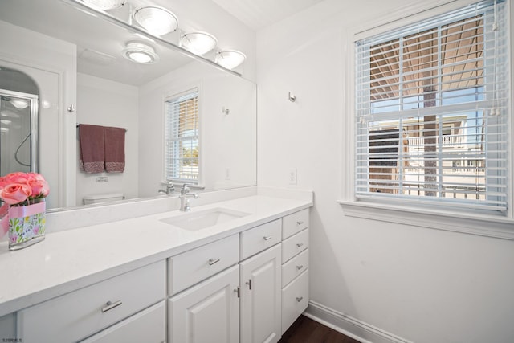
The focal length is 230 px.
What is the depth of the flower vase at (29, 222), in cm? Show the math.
Endpoints: (45, 201), (9, 249)
Actual span ~ 22.8 cm
Span in pixels = sqrt((45 - 9)**2 + (249 - 201)**2) = 60 px
Depth = focal length * actual span / span in pixels = 230 * 22.8 / 60 = 87.4 cm
